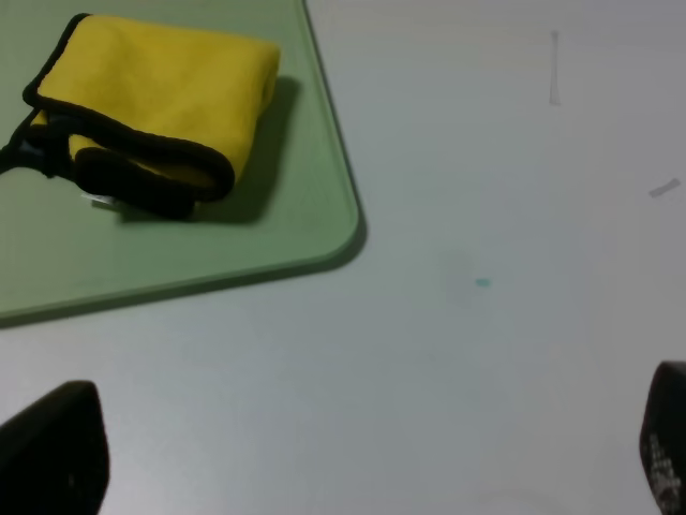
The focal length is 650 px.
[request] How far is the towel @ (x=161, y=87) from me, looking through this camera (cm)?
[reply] Estimated at 42.0cm.
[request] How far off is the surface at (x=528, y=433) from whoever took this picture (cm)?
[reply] Looks like 34.9cm.
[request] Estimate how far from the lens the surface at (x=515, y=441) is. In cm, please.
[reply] About 34.7cm.
